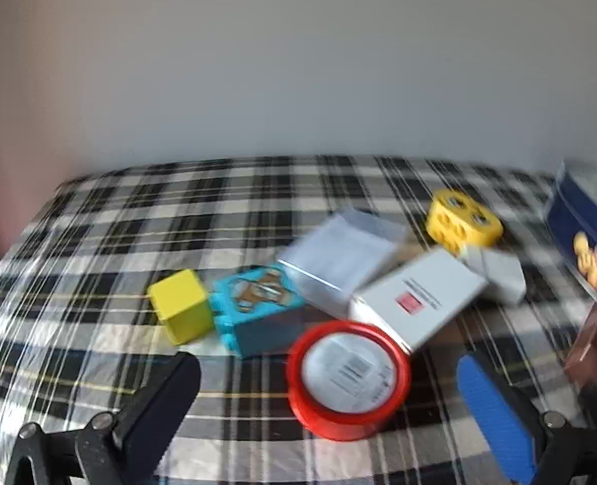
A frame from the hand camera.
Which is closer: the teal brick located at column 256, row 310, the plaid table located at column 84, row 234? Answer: Pretty sure it's the teal brick.
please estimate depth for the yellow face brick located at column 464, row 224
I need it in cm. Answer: The yellow face brick located at column 464, row 224 sits about 20.4 centimetres away.
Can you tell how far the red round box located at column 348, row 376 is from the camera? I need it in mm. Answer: It's about 123 millimetres away.
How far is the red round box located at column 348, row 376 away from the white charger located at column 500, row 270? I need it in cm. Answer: Straight line: 13.4 centimetres.
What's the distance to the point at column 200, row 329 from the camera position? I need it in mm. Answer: Looks like 165 millimetres.
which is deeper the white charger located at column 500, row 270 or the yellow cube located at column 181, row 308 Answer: The farther one is the white charger.
